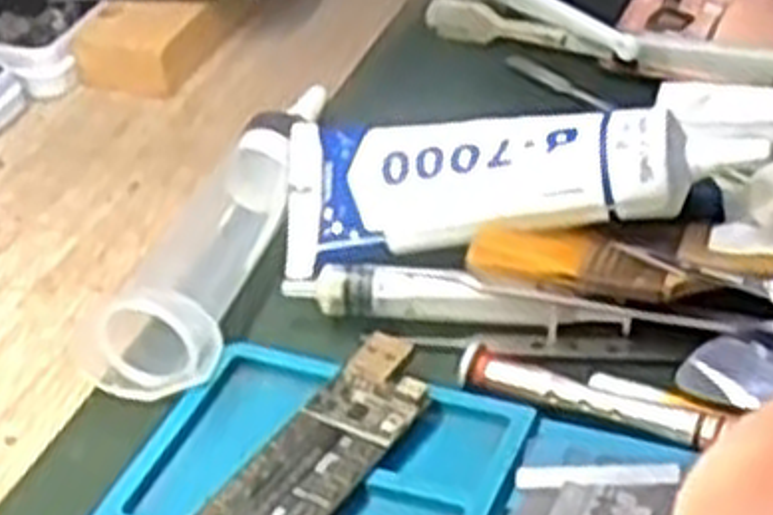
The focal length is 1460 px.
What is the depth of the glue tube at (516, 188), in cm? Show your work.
Opposite edges: (289, 200), (696, 179)
Physical span ≈ 11.4 cm
Span in pixels = √((696 - 289)² + (200 - 179)²) = 408 px
Distance from the camera = focal length · physical span / span in pixels = 1460 · 11.4 / 408 = 40.8 cm
